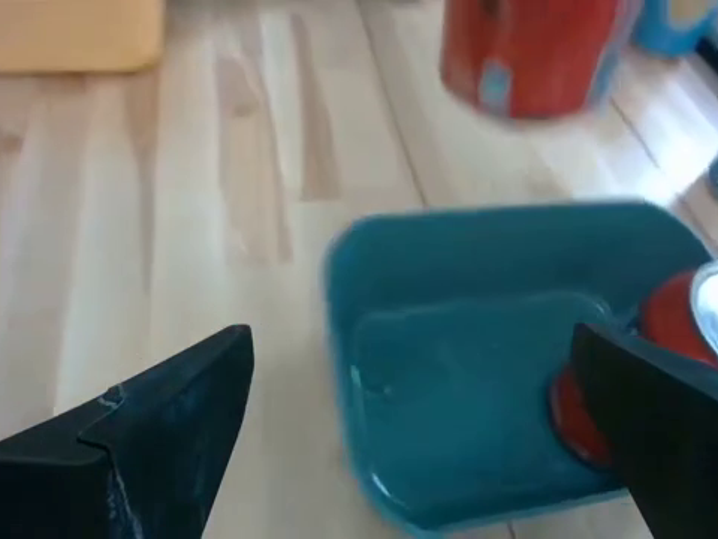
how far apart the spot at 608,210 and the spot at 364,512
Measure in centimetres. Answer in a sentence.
Between the spot at 608,210 and the spot at 364,512, the distance is 20.7 cm.
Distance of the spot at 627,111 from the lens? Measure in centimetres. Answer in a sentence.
The camera sees the spot at 627,111 at a depth of 43.1 cm.
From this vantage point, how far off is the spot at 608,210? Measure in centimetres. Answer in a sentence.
In this image, the depth of the spot at 608,210 is roughly 26.4 cm.
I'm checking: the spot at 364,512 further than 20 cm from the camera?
Yep
